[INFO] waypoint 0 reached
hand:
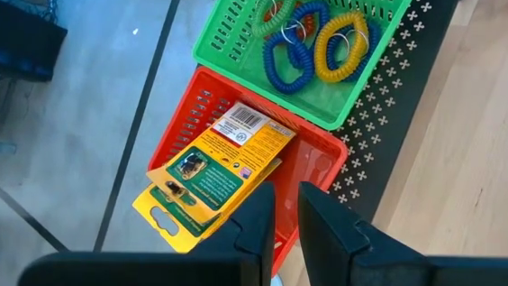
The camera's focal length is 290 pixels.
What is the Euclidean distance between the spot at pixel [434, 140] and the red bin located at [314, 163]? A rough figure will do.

about 7 inches

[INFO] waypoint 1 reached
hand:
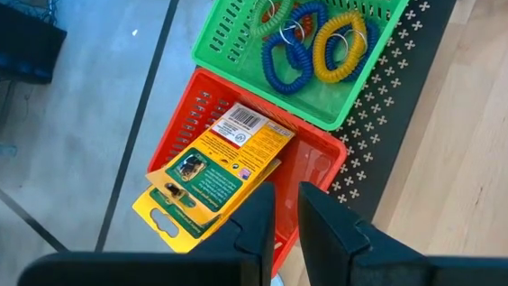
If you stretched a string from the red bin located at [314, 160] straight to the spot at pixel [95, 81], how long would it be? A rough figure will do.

about 87 inches

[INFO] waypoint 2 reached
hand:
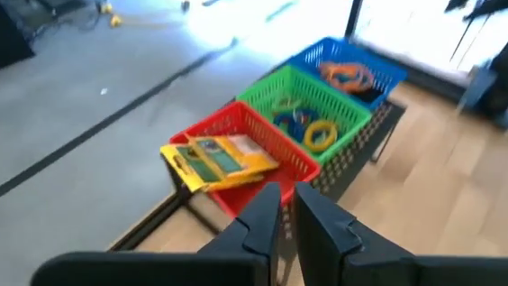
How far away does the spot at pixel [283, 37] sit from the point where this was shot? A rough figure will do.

about 97 inches

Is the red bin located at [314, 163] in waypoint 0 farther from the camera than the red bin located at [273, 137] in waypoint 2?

no

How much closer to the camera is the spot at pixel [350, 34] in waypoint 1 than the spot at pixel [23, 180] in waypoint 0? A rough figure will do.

83 inches

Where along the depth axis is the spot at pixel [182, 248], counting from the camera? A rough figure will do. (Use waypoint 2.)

about 19 inches

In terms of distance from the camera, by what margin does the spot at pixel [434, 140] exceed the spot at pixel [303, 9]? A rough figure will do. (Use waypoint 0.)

about 4 inches

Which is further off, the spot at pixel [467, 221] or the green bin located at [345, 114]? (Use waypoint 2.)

the spot at pixel [467, 221]

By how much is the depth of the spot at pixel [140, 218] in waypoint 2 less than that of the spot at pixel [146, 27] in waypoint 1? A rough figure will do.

54 inches

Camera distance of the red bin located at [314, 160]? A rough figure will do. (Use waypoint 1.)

about 10 inches

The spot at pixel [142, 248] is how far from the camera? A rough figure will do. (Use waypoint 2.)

about 19 inches

